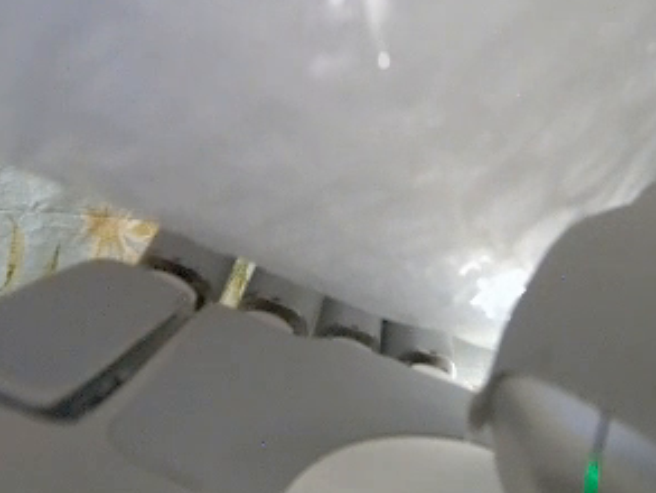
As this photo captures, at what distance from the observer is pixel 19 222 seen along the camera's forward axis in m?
0.556

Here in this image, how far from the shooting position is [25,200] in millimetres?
556

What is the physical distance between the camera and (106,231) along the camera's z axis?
0.559 meters

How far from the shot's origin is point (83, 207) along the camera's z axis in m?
0.558

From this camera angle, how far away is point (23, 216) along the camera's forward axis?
55.6 cm
